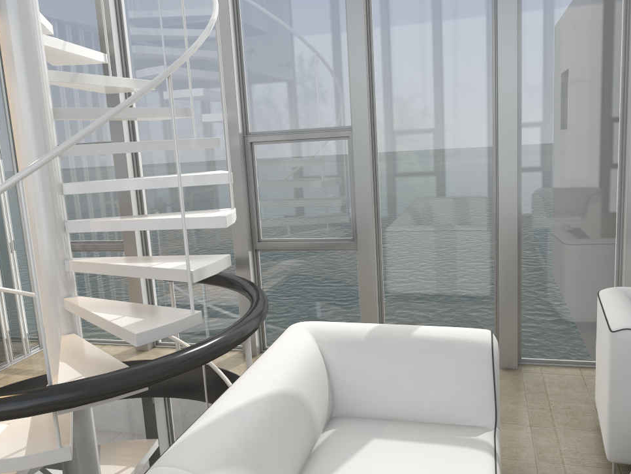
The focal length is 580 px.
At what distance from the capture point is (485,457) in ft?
6.91

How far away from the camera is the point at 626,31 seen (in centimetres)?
336

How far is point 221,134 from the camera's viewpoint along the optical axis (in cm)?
418

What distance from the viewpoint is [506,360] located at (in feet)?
12.4

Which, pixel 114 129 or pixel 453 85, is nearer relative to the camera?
pixel 453 85

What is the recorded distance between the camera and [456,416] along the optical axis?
2.37 metres

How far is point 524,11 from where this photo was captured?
11.5 feet

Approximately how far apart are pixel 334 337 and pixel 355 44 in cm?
203

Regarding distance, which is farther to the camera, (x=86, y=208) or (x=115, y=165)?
(x=86, y=208)

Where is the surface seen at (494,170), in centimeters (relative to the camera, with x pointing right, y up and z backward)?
(115, 42, -369)

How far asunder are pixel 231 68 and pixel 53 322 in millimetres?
1995

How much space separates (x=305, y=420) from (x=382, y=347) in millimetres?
511

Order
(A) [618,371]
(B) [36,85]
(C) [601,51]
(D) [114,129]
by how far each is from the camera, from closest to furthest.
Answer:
(A) [618,371] < (B) [36,85] < (C) [601,51] < (D) [114,129]

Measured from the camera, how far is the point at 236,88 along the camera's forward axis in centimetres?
398

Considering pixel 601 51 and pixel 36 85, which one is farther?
pixel 601 51

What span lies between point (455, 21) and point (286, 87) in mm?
1184

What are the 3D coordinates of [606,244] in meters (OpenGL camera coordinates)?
(1.81, -0.05, -3.59)

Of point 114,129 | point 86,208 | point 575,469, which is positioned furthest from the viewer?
point 86,208

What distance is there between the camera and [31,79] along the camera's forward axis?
290 cm

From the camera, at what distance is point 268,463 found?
1.80 meters

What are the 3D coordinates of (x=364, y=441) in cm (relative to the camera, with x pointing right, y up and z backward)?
(19, -79, -225)

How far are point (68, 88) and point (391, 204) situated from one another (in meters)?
2.63

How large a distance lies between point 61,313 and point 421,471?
6.80ft
